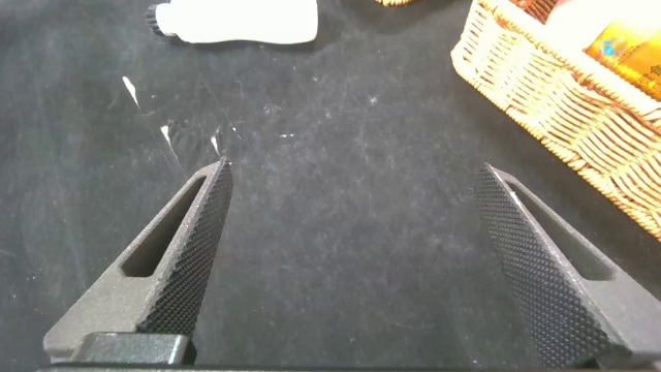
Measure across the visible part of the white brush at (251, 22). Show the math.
Real size ≈ 15.1 cm
Endpoints: (148, 22), (317, 22)
Apparent size = 317 - 148 = 169 px
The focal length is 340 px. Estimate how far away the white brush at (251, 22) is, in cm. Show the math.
Depth = focal length · real size / apparent size = 340 · 15.1 / 169 = 30.4 cm
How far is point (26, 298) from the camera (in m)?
0.229
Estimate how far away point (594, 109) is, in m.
0.188
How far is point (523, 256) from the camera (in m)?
0.090
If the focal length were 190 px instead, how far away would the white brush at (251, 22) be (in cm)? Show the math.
Depth = focal length · real size / apparent size = 190 · 15.1 / 169 = 17.0 cm
